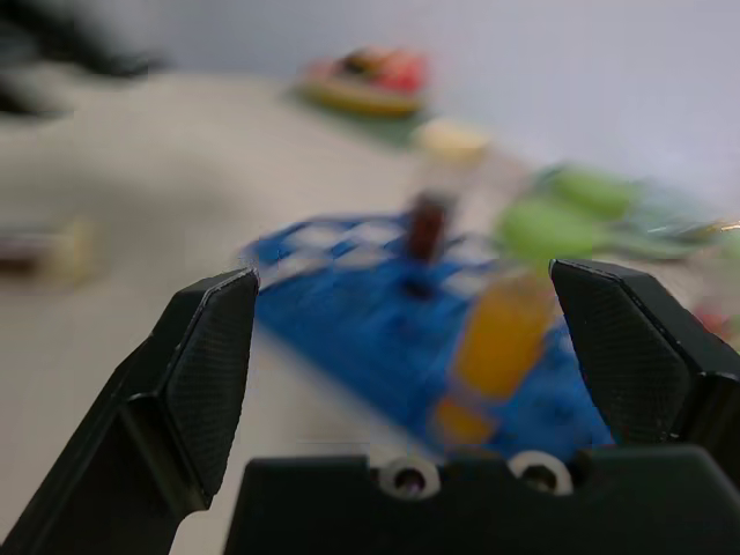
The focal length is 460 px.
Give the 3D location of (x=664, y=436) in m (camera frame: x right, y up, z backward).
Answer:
(0.043, -0.024, -0.066)

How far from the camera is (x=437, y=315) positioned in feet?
0.758

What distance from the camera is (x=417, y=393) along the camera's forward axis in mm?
187

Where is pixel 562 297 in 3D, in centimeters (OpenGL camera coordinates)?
(4.3, -0.5, -10.2)

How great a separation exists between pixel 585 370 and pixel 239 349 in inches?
2.72

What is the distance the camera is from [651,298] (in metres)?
0.074

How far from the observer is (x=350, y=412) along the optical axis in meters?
0.219

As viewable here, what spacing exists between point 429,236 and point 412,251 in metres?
0.014

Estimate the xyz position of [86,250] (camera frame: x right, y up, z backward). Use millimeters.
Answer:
(-169, 15, -270)

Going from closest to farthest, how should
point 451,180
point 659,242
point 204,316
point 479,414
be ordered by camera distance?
point 204,316, point 479,414, point 451,180, point 659,242

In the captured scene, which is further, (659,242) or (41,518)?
(659,242)

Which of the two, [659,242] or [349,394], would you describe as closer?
[349,394]

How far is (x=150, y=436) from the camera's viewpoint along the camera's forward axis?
6.2cm

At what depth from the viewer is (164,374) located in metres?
0.062

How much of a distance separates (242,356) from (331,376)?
0.393ft

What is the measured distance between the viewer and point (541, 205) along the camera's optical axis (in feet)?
0.463

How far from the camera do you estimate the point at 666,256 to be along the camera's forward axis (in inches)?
16.89

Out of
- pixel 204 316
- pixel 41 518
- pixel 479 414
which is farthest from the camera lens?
pixel 479 414

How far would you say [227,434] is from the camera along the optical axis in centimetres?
7.9

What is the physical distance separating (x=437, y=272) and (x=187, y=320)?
19.0 cm

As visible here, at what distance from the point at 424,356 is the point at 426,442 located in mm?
36

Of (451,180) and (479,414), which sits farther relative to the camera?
(451,180)

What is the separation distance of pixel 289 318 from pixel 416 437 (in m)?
0.077
